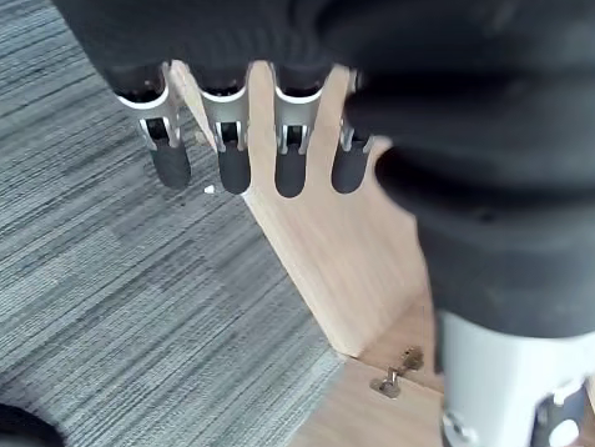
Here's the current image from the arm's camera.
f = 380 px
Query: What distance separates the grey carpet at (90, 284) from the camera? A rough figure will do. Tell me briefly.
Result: Depth: 53 cm.
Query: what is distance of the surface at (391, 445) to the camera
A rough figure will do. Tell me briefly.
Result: The surface at (391, 445) sits about 52 cm away.
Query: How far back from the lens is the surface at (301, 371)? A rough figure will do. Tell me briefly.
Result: Close to 71 cm.
